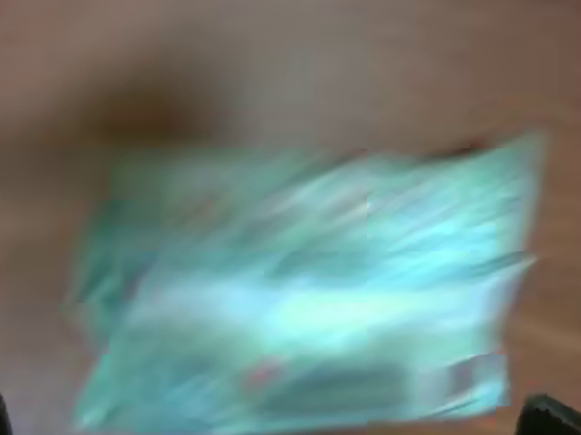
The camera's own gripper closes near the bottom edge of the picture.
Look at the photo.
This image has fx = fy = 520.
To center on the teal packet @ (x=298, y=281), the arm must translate right.
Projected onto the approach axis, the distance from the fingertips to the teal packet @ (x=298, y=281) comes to 6 centimetres.
